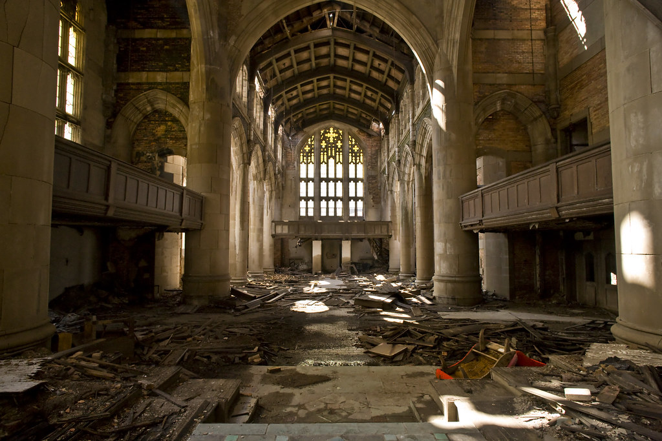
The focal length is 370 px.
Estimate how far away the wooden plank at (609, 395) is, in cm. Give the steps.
Opposite edges: (597, 394), (618, 394)
True span ≈ 20.0 cm
Apparent span = 618 - 597 = 21 px
Distance from the camera = focal length * true span / apparent span = 370 * 20.0 / 21 = 352.4 cm
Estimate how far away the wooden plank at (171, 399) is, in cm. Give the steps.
Opposite edges: (152, 389), (185, 406)
True span ≈ 39.5 cm
Apparent span = sqrt((185 - 152)^2 + (406 - 389)^2) = 37 px
Distance from the camera = focal length * true span / apparent span = 370 * 39.5 / 37 = 395.0 cm
